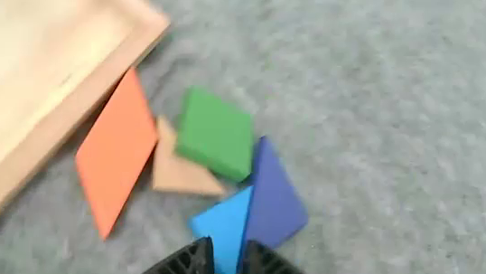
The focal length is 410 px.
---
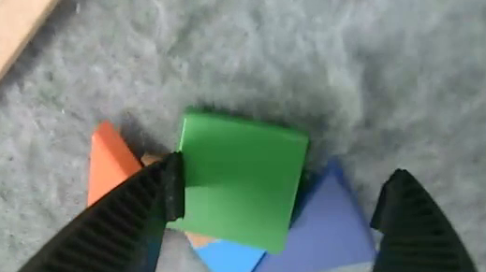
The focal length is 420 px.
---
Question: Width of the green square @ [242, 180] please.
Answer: roughly 3.3 cm

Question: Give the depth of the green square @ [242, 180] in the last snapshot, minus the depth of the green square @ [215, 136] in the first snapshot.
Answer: -6.0 cm

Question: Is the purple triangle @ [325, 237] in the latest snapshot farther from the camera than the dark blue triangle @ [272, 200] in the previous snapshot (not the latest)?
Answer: no

